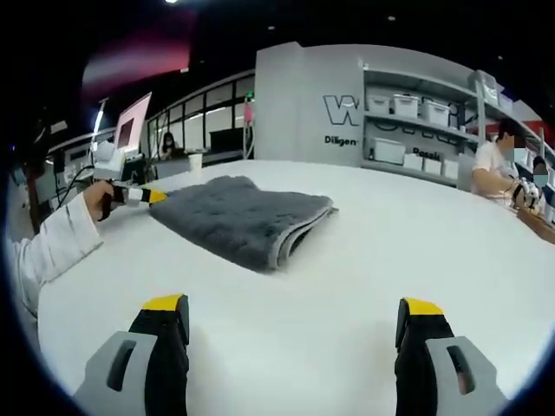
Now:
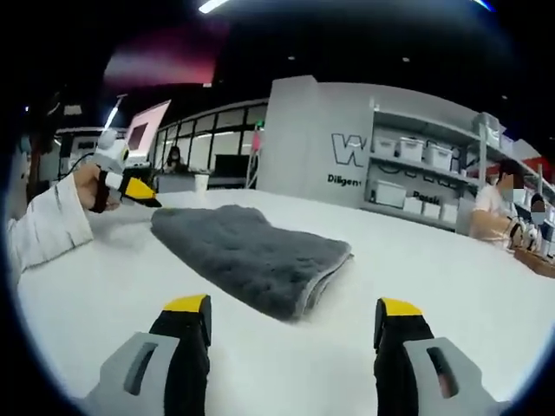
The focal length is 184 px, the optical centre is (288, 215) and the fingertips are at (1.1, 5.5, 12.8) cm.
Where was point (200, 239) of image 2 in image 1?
[191, 211]
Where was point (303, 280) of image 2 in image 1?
[275, 233]
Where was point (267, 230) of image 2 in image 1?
[255, 194]
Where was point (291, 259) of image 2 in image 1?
[270, 216]
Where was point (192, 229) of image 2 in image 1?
[184, 204]
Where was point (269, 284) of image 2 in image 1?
[246, 240]
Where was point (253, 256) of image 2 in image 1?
[235, 218]
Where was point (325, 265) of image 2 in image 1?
[300, 219]
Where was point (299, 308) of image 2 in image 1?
[272, 259]
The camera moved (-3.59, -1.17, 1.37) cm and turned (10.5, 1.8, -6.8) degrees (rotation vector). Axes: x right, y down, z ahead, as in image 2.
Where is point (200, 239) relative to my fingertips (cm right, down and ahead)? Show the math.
In image 1: (191, 211)
Lens distortion: too large to triangulate
Depth ~ 22.6 cm
Right of the camera ~ -11.8 cm
Down from the camera ~ 3.2 cm
Offset = (right, down, depth) - fingertips = (-11.8, 3.2, 22.6) - (1.1, 5.5, 12.8) = (-12.9, -2.3, 9.8) cm
Between the fingers? no
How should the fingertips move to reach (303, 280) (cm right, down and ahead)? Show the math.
In image 1: (275, 233)
Lens distortion: small
Without the rotation = (275, 233) rotated by (-10.5, -1.8, 6.8) degrees = (264, 266)
Disparity in x = 264 - 303 = -39 px
Pixels from centre = 264 - 288 = -24 px
Depth = (focal length * move right - pixels from centre * move ahead) / disparity = (184 * (-3.59) - (-24) * 1.37) / (-39) = (-660.56 - (-32.88)) / (-39) = -627.68 / (-39) = 16.1 cm
Right of the camera ~ 1.4 cm
Down from the camera ~ 5.9 cm
Offset = (right, down, depth) - fingertips = (1.4, 5.9, 16.1) - (1.1, 5.5, 12.8) = (0.3, 0.4, 3.3) cm
Between the fingers? no
